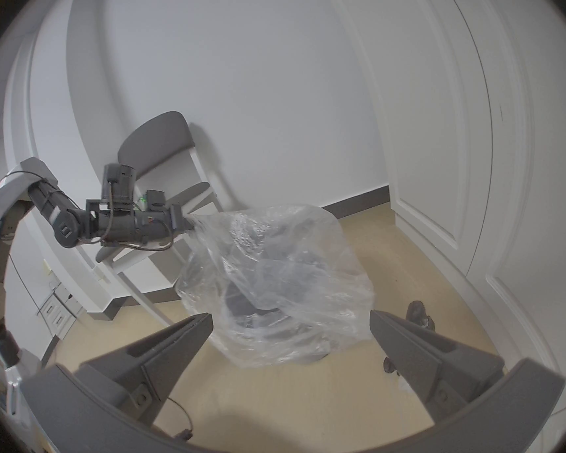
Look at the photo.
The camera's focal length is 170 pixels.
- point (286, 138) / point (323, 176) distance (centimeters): 23.8
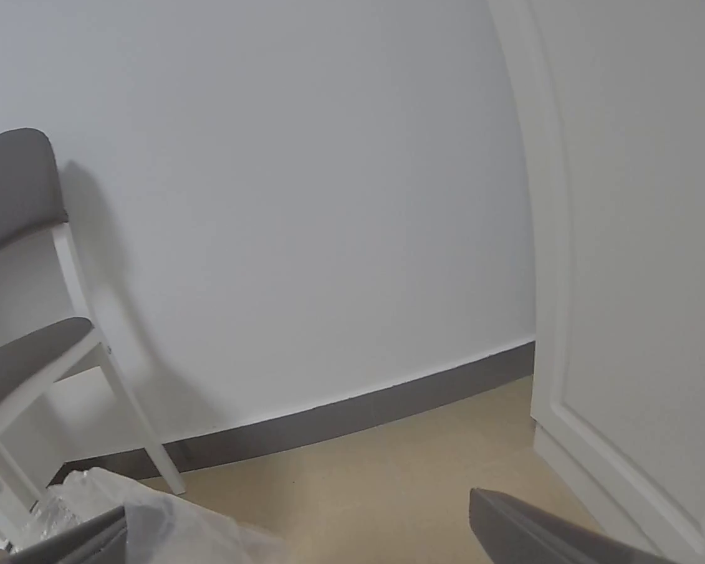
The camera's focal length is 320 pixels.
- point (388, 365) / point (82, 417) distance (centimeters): 69.7
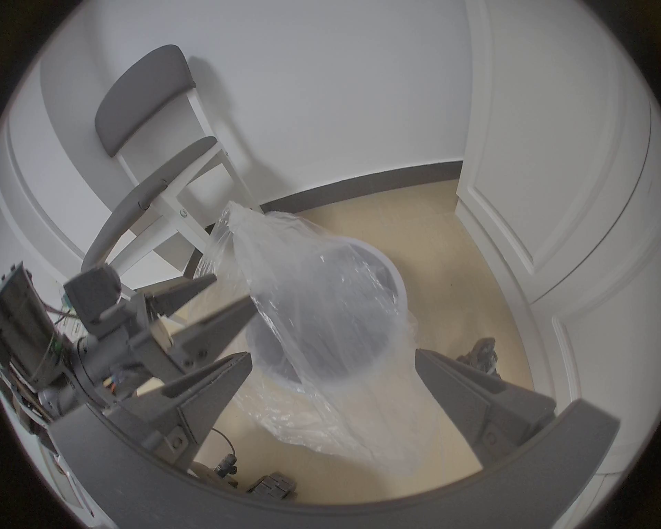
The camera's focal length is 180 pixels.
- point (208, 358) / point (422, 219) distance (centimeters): 65.8
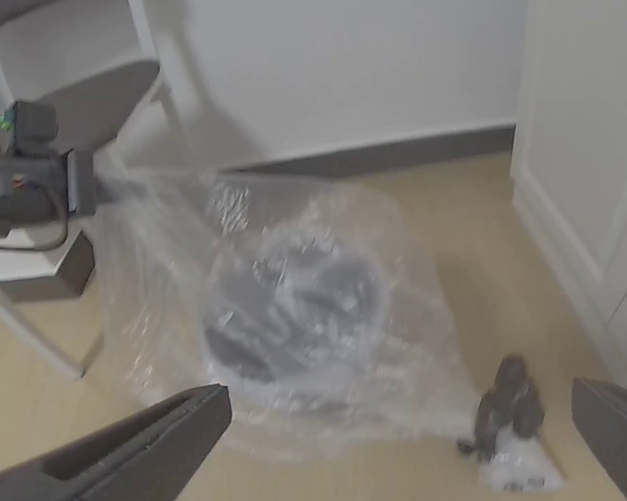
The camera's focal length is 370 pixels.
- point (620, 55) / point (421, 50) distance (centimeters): 49.8
